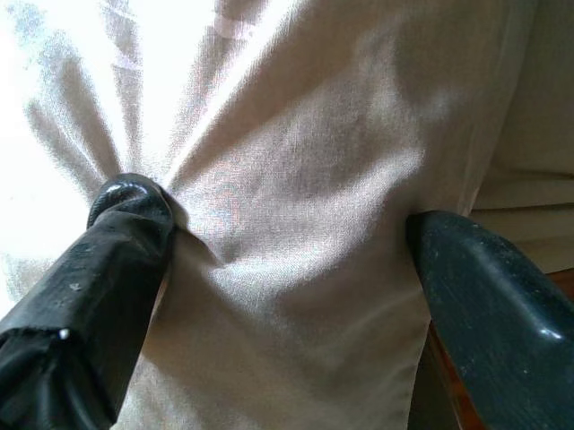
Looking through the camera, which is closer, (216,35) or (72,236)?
(216,35)

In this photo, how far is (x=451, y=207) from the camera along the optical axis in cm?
10.1

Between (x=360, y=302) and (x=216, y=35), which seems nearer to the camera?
(x=216, y=35)

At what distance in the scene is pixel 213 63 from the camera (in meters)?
0.08

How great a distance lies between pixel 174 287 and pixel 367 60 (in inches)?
2.88

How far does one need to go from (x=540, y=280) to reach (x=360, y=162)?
0.04 m

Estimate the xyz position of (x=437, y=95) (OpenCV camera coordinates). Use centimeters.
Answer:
(3.6, -2.8, 8.5)

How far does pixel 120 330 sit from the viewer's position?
0.07 m

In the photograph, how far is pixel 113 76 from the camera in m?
0.09

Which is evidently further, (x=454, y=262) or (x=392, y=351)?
(x=392, y=351)

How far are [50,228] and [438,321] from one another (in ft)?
0.34

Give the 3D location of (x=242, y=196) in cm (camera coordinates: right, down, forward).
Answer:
(-1.1, -0.4, 8.7)

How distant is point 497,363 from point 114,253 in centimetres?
7.2

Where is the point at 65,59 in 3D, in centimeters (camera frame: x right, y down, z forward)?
(-5.6, -3.8, 8.9)

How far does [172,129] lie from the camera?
0.277ft

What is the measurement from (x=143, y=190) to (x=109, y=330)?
3.6 centimetres

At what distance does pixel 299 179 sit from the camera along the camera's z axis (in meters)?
0.09

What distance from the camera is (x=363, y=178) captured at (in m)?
0.09

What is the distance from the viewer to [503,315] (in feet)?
0.20

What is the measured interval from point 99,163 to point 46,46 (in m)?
0.03

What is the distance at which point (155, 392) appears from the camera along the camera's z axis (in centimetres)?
9.5
